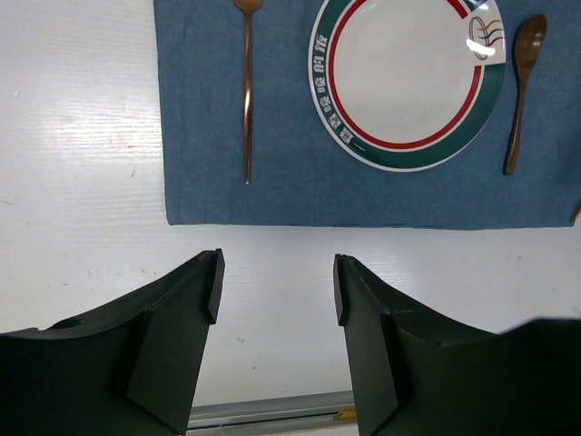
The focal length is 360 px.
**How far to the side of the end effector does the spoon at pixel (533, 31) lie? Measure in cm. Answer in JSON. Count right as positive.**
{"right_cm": 24.8}

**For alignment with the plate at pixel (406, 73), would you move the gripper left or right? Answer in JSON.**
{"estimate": "right"}

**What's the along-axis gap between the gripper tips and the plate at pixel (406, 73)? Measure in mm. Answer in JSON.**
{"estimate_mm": 257}

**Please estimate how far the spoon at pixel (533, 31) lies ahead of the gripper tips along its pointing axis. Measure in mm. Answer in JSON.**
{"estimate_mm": 294}

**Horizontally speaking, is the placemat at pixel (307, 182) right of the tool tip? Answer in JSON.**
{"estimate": true}

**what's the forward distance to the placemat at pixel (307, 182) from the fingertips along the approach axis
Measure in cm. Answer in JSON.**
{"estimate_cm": 18.0}

